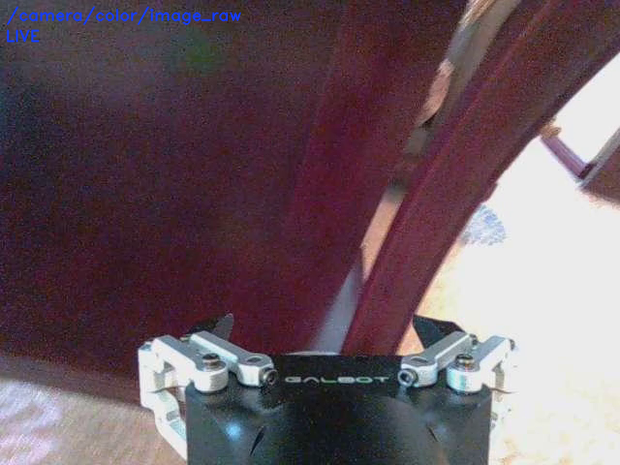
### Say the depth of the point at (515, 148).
13.1in from the camera.

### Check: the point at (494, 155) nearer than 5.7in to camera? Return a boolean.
False

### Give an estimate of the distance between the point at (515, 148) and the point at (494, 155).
~0.7in

